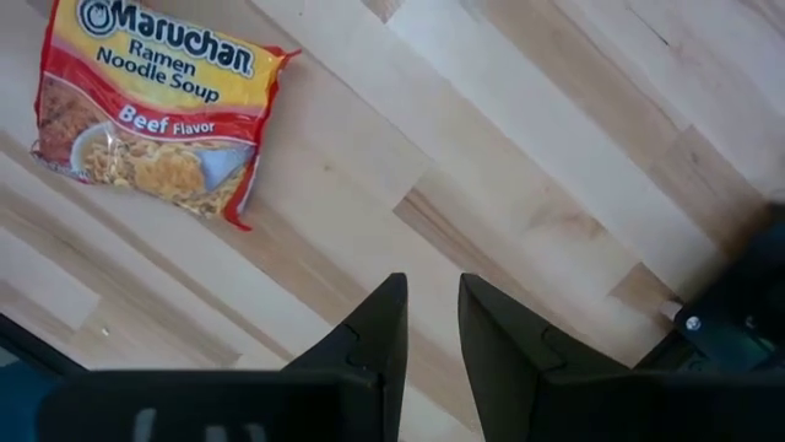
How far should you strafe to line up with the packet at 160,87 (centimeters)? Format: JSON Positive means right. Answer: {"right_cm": -14.4}
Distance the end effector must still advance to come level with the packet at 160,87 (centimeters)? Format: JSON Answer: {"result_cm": 13.6}
